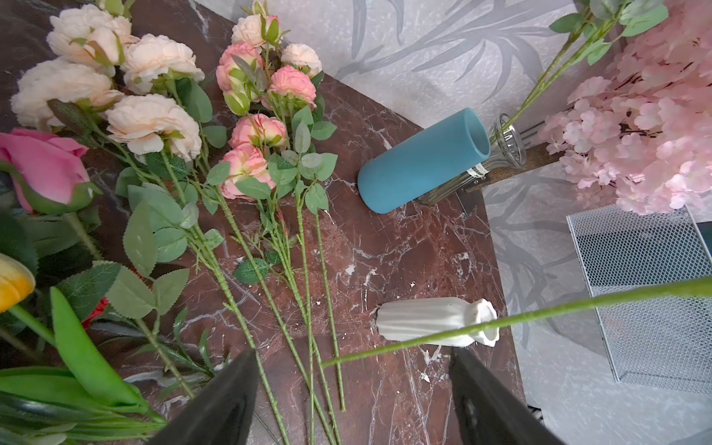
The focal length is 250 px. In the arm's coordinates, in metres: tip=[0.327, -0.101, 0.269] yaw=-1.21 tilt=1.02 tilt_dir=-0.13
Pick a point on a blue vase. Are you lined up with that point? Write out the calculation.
Blue vase: at (451, 145)
Where the gripper would land if lowered straight down: (217, 340)
Gap right in the picture ≈ 0.210 m
Gap up in the picture ≈ 0.225 m
Picture right, in the arm's axes = (cos(yaw), sin(yaw)) = (cos(-1.21), sin(-1.21)) = (0.353, -0.936)
Picture up, in the arm's axes = (-sin(yaw), cos(yaw)) = (0.936, 0.353)
Move = gap right × picture right + gap up × picture up = 0.210 × (0.353, -0.936) + 0.225 × (0.936, 0.353) = (0.285, -0.117) m
New position = tip + move = (0.327, -0.101) + (0.285, -0.117) = (0.612, -0.218) m
Length of the move = √(0.285² + (-0.117)²) = 0.308 m
Lined up (within 0.02 m)? 0.308 ≥ 0.02, so no
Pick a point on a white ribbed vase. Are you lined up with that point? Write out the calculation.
White ribbed vase: at (406, 319)
Where the gripper would land if lowered straight down: (217, 340)
Gap right in the picture ≈ 0.243 m
Gap up in the picture ≈ 0.023 m
Picture right, in the arm's axes = (cos(yaw), sin(yaw)) = (cos(-1.21), sin(-1.21)) = (0.353, -0.936)
Picture up, in the arm's axes = (-sin(yaw), cos(yaw)) = (0.936, 0.353)
Move = gap right × picture right + gap up × picture up = 0.243 × (0.353, -0.936) + 0.023 × (0.936, 0.353) = (0.107, -0.219) m
New position = tip + move = (0.327, -0.101) + (0.107, -0.219) = (0.434, -0.320) m
Length of the move = √(0.107² + (-0.219)²) = 0.244 m
Lined up (within 0.02 m)? 0.244 ≥ 0.02, so no
